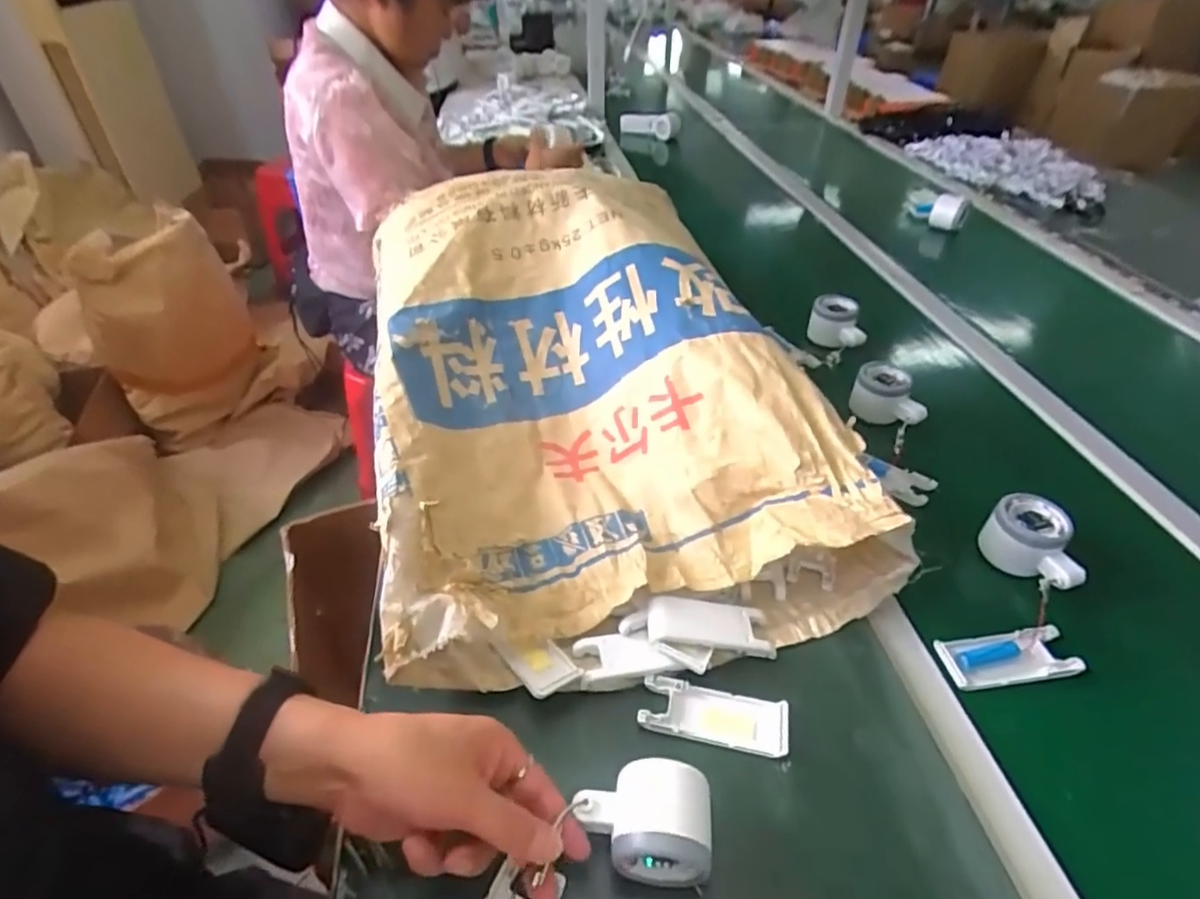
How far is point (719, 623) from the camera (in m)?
0.47
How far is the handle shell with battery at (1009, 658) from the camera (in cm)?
48.5
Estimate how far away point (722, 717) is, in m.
0.44
